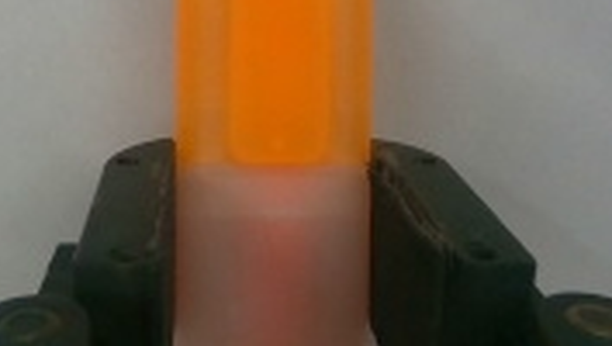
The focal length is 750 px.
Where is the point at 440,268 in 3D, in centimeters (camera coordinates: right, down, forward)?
(1.3, 0.9, 7.5)

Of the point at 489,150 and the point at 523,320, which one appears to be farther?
the point at 489,150

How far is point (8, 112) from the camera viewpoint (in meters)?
0.112

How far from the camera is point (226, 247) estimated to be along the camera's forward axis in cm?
8.4

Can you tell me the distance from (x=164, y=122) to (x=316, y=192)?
0.039 metres

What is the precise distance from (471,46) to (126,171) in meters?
0.062

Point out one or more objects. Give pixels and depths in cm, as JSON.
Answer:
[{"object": "bright orange cap", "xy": [271, 32], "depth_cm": 8.5}]

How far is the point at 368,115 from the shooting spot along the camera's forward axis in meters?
0.091

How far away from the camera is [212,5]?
0.278 ft

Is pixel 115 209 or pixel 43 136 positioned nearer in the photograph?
pixel 115 209

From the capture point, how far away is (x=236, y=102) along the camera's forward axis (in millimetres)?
84

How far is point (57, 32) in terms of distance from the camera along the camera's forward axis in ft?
0.374

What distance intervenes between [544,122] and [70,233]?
0.076m

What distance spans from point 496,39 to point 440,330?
0.063m

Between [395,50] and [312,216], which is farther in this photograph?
[395,50]

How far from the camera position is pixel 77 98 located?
114mm

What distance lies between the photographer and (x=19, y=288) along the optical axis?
0.111m

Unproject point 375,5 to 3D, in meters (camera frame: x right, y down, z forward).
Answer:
(0.011, -0.027, 0.121)
